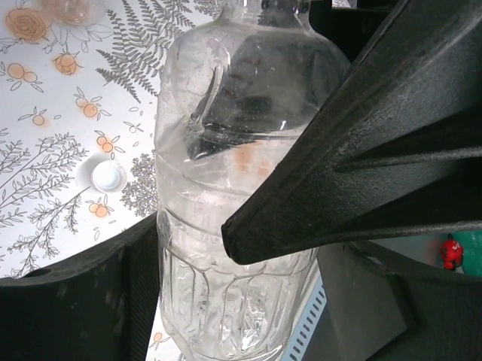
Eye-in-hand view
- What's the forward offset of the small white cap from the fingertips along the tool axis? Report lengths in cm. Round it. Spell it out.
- ten centimetres
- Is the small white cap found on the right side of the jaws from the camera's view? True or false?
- false
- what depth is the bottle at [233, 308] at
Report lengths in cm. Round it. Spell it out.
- twelve centimetres
